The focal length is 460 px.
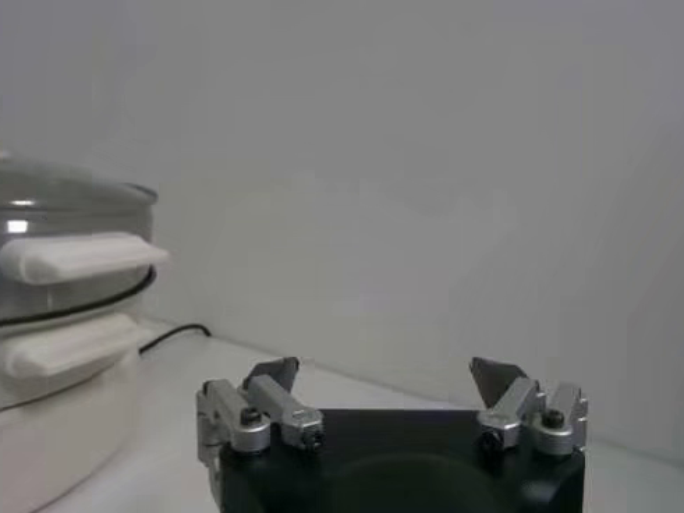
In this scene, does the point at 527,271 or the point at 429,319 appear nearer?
the point at 527,271

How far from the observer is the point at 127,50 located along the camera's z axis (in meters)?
0.679

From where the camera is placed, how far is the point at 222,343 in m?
0.663

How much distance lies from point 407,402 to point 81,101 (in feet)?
2.170

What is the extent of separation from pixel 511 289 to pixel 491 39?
27.9 centimetres

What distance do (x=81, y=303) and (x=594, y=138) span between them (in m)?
0.494

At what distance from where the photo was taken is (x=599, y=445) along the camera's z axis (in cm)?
50.6

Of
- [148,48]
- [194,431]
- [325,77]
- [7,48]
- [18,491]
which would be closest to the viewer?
[18,491]

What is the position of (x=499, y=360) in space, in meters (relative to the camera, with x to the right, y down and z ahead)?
(0.189, 0.124, 0.535)

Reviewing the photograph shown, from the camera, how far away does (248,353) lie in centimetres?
64.1

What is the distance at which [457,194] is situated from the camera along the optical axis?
52.9 cm

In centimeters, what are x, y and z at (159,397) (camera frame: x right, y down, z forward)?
(-19.7, 15.3, 50.2)

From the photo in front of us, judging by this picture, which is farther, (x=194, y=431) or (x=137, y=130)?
(x=137, y=130)

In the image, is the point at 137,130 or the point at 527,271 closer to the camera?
the point at 527,271

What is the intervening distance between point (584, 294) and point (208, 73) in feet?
1.829

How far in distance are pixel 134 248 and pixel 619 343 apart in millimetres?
489

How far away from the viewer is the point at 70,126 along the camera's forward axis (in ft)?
2.419

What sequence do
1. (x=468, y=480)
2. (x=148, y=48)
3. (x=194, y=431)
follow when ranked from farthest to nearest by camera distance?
1. (x=148, y=48)
2. (x=194, y=431)
3. (x=468, y=480)

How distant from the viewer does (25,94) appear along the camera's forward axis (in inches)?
30.10

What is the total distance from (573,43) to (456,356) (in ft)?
1.216

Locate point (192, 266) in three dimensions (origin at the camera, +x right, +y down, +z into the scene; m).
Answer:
(-0.217, 0.016, 0.678)

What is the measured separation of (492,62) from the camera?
495 millimetres

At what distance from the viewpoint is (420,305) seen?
1.844ft
